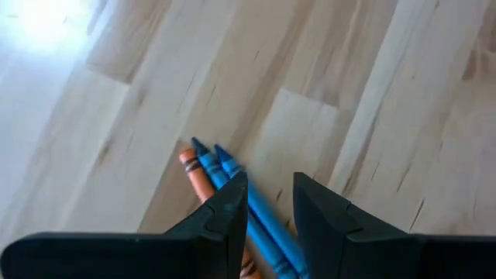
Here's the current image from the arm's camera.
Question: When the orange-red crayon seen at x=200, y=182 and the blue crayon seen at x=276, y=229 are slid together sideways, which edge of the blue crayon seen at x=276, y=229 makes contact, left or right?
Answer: Left.

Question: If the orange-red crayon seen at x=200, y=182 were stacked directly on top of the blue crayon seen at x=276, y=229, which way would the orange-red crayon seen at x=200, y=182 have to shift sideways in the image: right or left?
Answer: Right.

